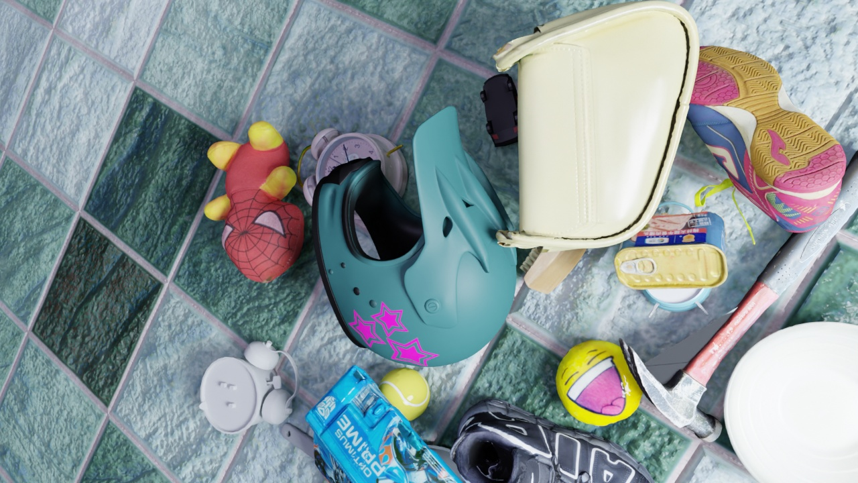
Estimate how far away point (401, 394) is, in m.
0.731
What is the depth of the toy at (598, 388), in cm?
67.9
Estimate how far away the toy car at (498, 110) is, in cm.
74.6
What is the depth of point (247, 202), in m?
0.804
